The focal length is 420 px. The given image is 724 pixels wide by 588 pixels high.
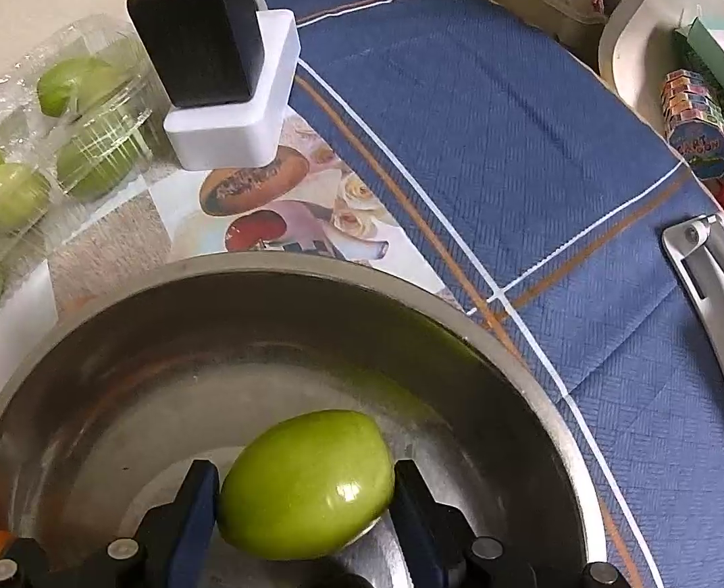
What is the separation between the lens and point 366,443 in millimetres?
99

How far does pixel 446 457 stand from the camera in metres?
0.13

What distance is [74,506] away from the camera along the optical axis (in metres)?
0.12

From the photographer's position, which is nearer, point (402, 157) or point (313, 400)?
point (313, 400)

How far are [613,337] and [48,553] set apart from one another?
255 millimetres

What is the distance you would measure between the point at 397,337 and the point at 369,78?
16.0 centimetres

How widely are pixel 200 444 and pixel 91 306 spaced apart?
6.4 centimetres

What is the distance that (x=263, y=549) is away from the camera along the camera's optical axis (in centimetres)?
8.8

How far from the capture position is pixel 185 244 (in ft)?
0.55

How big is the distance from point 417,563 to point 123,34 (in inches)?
13.47

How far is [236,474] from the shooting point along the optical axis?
3.79 inches

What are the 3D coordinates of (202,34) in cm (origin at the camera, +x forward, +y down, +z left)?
(12.7, -10.2, 5.4)

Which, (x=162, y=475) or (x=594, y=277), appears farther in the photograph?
(x=594, y=277)

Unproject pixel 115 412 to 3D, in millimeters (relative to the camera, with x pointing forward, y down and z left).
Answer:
(134, 43, 94)

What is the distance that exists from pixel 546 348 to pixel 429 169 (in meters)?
0.09

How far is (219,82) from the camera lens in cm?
15.1

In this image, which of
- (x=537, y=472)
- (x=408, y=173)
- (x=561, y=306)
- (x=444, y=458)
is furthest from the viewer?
(x=408, y=173)

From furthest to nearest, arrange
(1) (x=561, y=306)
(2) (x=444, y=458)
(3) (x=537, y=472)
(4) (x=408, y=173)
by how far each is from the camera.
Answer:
(4) (x=408, y=173) > (1) (x=561, y=306) > (2) (x=444, y=458) > (3) (x=537, y=472)

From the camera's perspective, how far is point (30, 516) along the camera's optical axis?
0.354 ft

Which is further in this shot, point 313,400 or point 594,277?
point 594,277

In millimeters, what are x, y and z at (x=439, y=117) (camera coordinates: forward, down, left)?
(200, -92, -42)

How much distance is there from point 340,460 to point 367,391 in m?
0.05

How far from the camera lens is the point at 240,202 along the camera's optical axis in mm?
177
